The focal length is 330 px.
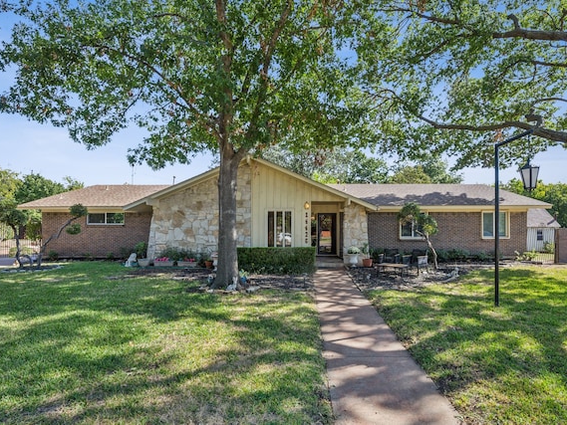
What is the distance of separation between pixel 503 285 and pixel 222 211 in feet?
28.4

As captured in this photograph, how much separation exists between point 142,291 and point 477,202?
51.0 feet

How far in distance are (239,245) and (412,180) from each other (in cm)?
2760

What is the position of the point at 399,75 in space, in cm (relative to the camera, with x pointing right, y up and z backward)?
(468, 559, -1350)

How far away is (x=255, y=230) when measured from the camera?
13.6 metres

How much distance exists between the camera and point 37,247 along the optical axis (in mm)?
21170

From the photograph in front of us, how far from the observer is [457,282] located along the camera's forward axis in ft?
35.2

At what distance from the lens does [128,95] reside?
8.95 metres

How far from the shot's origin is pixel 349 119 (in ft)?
37.3

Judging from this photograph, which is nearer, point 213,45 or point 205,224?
point 213,45

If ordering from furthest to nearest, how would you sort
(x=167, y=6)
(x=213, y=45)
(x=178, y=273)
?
(x=178, y=273) → (x=167, y=6) → (x=213, y=45)

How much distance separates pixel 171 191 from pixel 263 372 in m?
10.9

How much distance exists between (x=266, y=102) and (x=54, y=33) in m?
5.65

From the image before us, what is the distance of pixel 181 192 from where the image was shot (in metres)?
13.9

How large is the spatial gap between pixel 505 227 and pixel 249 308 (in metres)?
15.4

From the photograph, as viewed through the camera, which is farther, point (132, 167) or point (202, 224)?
point (202, 224)

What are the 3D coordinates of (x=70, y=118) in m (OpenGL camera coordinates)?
(-6.20, 2.72, -9.29)

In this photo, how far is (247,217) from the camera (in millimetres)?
13657

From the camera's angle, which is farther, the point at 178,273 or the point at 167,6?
the point at 178,273

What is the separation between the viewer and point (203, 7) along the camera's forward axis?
7.92 metres

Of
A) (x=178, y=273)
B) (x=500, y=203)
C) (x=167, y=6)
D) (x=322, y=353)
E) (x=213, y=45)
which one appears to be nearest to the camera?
(x=322, y=353)

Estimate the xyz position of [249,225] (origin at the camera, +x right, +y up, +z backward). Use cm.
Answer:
(-143, -54, -1361)

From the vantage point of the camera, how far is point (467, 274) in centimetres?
1223
